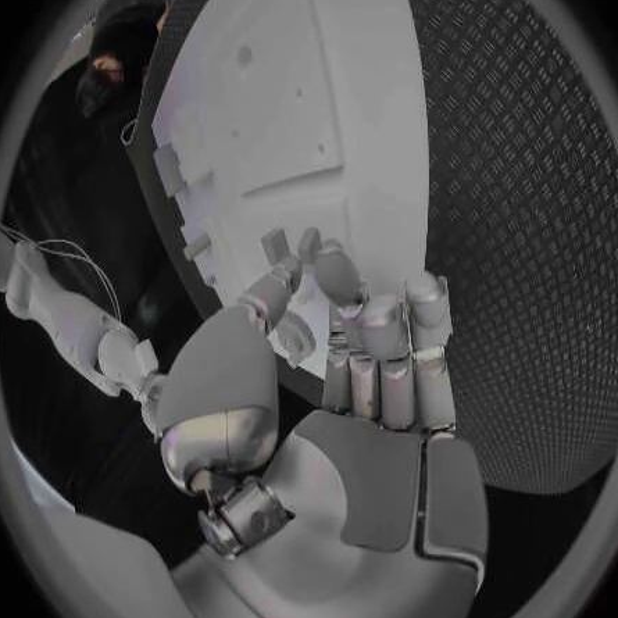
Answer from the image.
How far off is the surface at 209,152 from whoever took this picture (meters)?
Around 0.160 m
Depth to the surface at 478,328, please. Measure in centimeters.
Around 10.4 cm
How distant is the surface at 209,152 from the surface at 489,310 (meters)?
Around 0.278 m
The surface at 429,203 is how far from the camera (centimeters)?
Around 8.9 cm
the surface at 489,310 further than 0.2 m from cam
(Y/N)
N
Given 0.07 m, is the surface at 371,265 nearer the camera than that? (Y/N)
N
